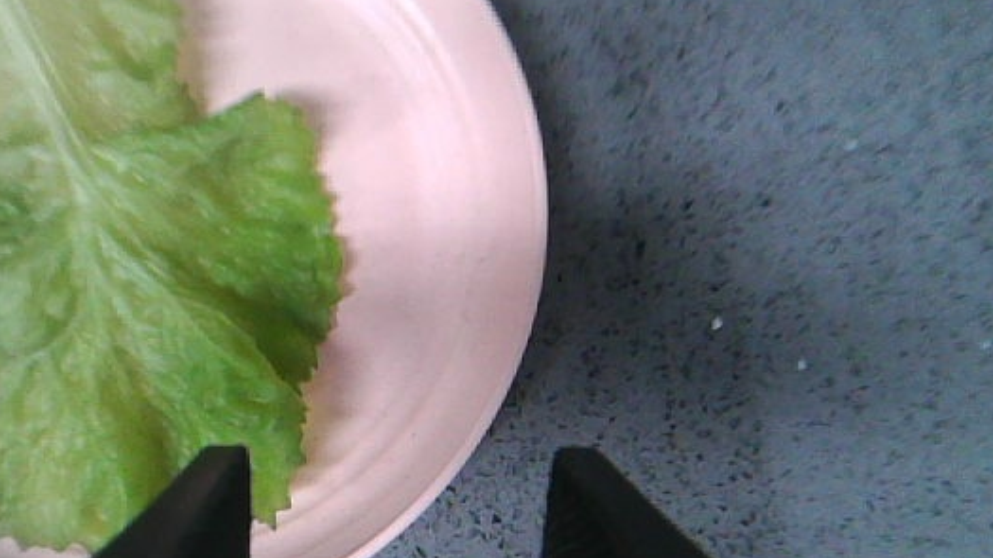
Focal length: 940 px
If you faced the camera, which of your ears, right or left, would be farther from the lettuce? left
If only the right half of the picture were blacked out, would the lettuce be mostly blacked out too? no
